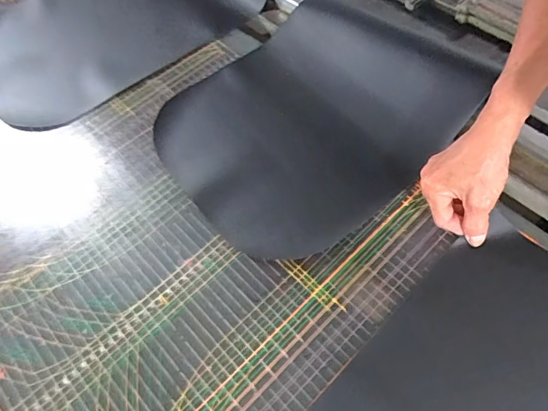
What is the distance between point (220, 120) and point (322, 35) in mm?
185

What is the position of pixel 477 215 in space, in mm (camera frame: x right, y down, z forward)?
(201, 10, 387)

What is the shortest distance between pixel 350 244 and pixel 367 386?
5.67 inches

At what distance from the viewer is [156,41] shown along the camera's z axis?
0.69 meters

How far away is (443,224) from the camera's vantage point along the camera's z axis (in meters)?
0.41

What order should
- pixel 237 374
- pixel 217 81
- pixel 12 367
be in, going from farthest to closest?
1. pixel 217 81
2. pixel 12 367
3. pixel 237 374

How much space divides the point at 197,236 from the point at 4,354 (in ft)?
0.70

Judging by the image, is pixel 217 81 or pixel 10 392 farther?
pixel 217 81

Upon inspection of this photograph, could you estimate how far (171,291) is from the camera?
466mm

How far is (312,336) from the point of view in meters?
0.41

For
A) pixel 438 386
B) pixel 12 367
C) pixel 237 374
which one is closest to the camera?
pixel 438 386

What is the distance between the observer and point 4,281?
1.681 ft

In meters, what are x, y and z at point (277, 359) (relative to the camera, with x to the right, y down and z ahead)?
(0.005, 0.148, 0.408)

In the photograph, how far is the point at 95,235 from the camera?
0.52 metres

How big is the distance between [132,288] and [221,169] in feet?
0.56

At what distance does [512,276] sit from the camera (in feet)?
1.31

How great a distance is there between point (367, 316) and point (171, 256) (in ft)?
0.74

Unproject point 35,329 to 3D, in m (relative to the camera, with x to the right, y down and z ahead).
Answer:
(-0.239, 0.128, 0.476)

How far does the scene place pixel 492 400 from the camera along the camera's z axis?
0.35 metres

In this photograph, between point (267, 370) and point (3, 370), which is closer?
point (267, 370)

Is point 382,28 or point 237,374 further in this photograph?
point 382,28

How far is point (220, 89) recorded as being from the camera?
602 mm

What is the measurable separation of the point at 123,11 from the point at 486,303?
0.70 m
